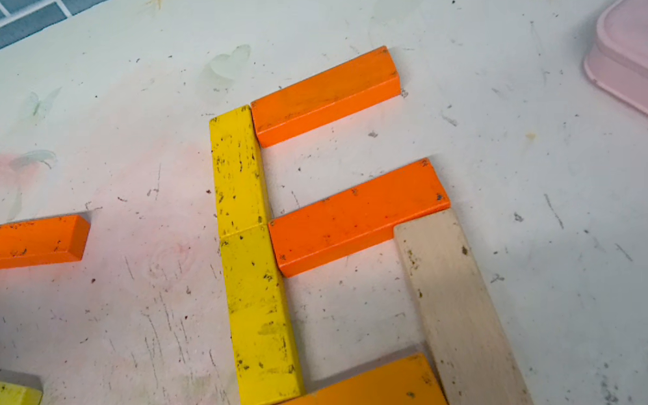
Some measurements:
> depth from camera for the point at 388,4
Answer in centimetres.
34 centimetres.
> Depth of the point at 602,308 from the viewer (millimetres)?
206 millimetres.
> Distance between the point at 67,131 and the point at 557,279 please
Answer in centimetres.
36 centimetres.
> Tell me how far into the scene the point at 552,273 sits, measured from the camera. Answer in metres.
0.22 metres.
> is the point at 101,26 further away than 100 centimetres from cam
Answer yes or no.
No.
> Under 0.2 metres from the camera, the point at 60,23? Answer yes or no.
No.
